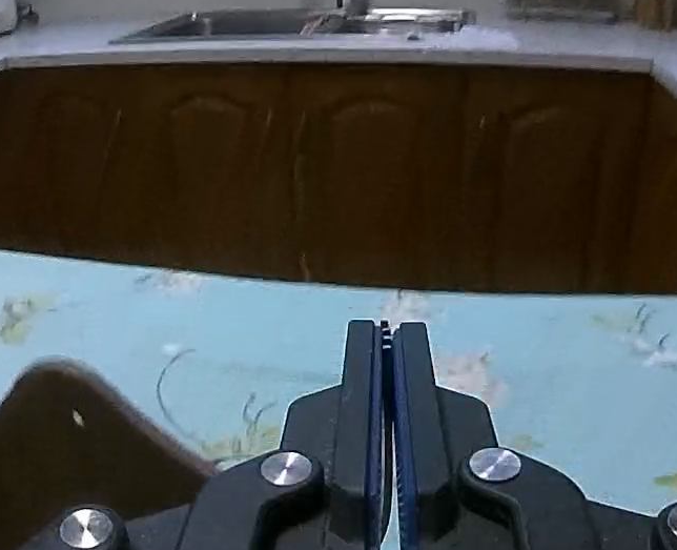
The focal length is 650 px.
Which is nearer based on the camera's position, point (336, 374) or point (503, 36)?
point (336, 374)

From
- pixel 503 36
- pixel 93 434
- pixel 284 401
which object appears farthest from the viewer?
pixel 503 36

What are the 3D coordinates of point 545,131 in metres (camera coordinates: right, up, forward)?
(0.397, 0.268, 1.180)

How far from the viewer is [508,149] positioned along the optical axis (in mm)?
1213

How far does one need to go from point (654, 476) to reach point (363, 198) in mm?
1041

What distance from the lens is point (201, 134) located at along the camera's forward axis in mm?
1315

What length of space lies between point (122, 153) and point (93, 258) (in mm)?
307

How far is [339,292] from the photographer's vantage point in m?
0.510

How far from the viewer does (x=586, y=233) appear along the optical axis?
126.8cm

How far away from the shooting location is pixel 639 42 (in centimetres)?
119.4

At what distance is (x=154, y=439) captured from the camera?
148mm

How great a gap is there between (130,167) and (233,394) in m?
1.098

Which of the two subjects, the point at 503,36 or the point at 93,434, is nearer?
the point at 93,434

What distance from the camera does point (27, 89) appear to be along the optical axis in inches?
53.02

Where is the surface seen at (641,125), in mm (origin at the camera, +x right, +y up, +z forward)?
(586, 275, 1132)

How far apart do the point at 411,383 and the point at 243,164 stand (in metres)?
1.268

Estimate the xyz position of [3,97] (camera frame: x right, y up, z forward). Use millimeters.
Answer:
(-802, 390, 1351)

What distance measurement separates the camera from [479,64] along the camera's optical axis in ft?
3.753

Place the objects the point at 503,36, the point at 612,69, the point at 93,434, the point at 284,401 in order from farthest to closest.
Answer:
the point at 503,36, the point at 612,69, the point at 284,401, the point at 93,434

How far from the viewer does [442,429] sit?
9.3cm

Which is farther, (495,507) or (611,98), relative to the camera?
(611,98)

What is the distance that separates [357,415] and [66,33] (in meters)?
1.746

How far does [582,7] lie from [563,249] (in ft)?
2.006
